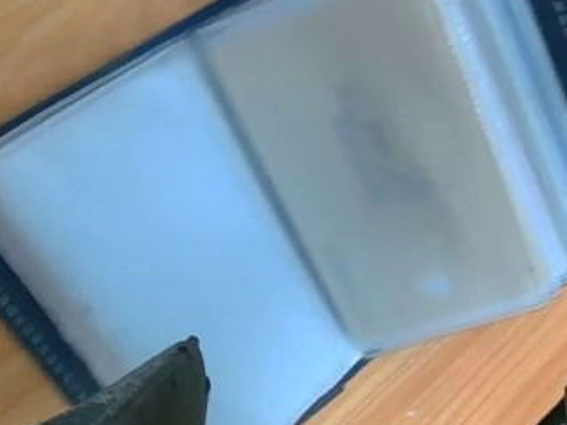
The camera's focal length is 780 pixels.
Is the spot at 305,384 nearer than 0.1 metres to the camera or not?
no
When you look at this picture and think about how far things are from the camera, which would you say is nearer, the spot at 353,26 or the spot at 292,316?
the spot at 353,26
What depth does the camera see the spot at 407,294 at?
0.197 metres
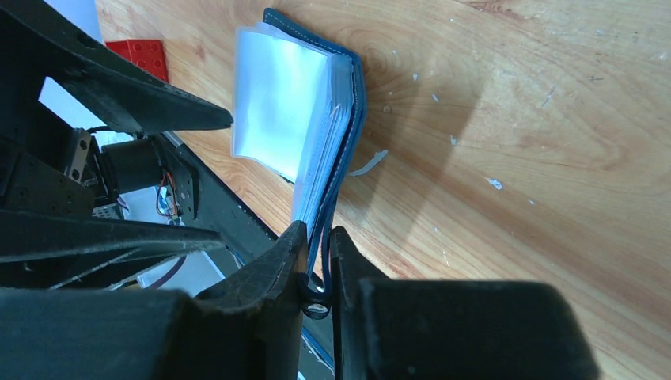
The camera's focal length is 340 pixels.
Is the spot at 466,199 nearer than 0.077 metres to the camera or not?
no
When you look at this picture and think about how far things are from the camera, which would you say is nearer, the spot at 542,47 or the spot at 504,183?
the spot at 542,47
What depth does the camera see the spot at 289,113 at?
0.218 metres
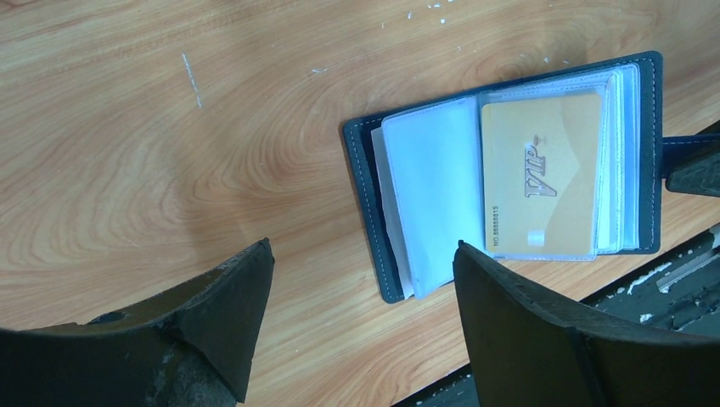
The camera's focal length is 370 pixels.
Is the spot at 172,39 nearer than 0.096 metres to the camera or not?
no
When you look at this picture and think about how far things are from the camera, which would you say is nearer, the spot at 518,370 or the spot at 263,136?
the spot at 518,370
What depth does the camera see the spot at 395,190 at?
0.180 metres
